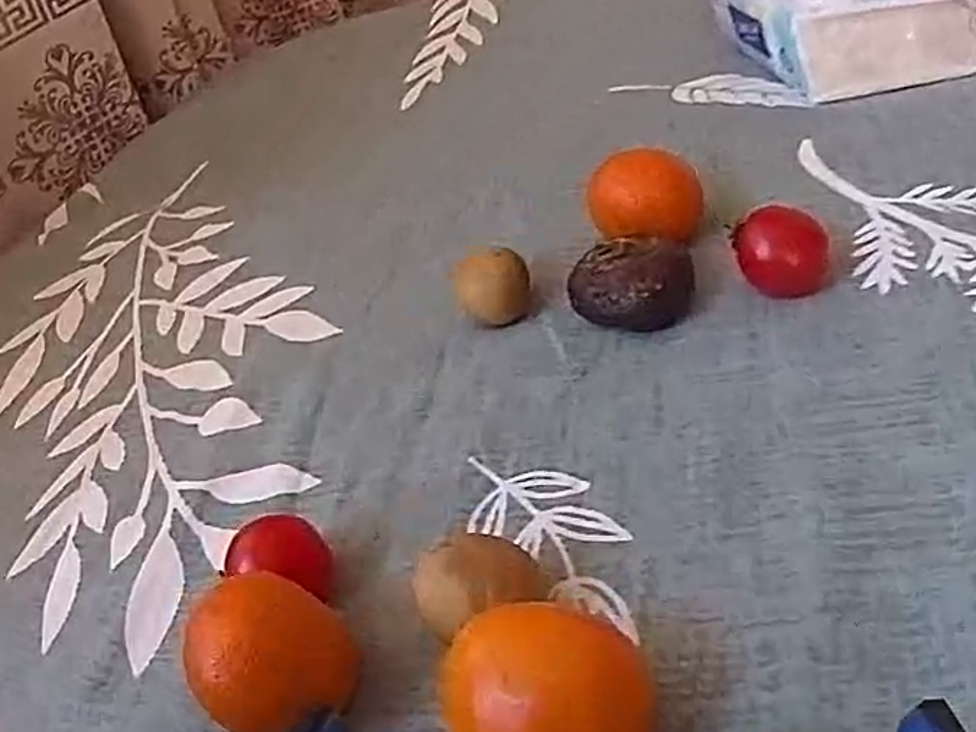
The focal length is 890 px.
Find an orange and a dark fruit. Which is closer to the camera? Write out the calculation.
Orange: pixel (550, 698), depth ≈ 15.2 cm
Dark fruit: pixel (630, 280), depth ≈ 26.0 cm
Compare the depths: 15.2 < 26.0
Closer: orange
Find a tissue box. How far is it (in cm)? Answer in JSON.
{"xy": [839, 39], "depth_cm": 34.4}
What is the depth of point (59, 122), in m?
0.551
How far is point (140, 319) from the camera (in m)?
0.358
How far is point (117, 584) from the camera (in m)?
0.236
